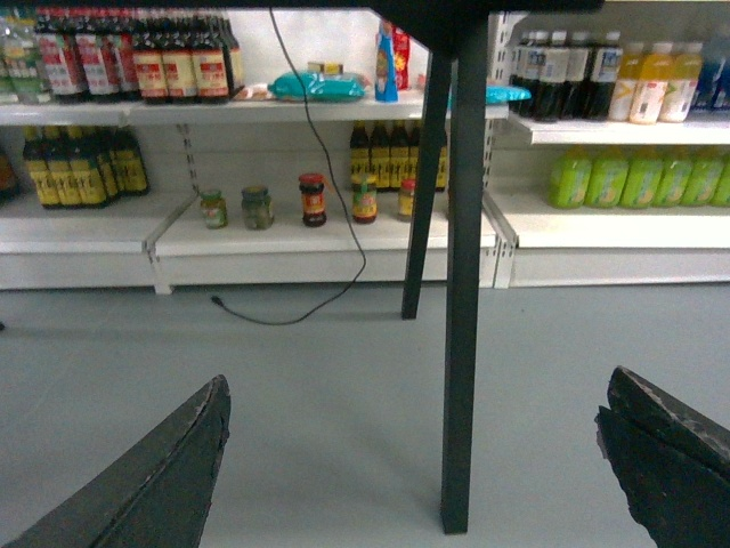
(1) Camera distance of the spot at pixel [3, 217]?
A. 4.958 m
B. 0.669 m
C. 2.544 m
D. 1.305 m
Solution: D. 1.305 m
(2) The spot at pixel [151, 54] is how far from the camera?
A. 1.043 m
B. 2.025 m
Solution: A. 1.043 m
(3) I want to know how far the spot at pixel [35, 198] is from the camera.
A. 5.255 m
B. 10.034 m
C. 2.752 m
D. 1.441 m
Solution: D. 1.441 m
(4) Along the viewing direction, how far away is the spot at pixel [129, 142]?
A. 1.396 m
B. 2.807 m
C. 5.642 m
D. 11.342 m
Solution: A. 1.396 m
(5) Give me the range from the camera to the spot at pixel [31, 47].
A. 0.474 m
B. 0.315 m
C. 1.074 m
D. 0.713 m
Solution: C. 1.074 m
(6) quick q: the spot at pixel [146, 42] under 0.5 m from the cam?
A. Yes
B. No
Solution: B. No
